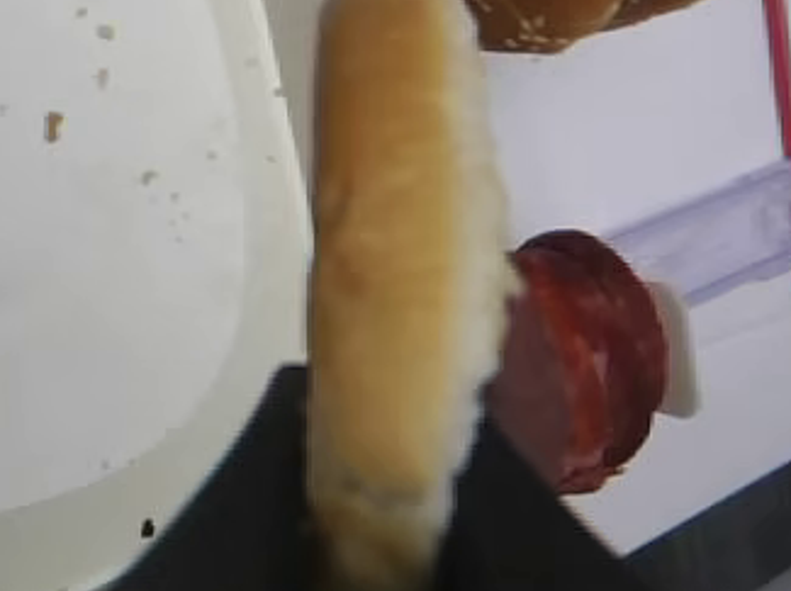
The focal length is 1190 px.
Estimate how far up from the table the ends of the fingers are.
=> About 7.2 inches.
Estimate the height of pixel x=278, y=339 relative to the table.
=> About 0.0 inches.
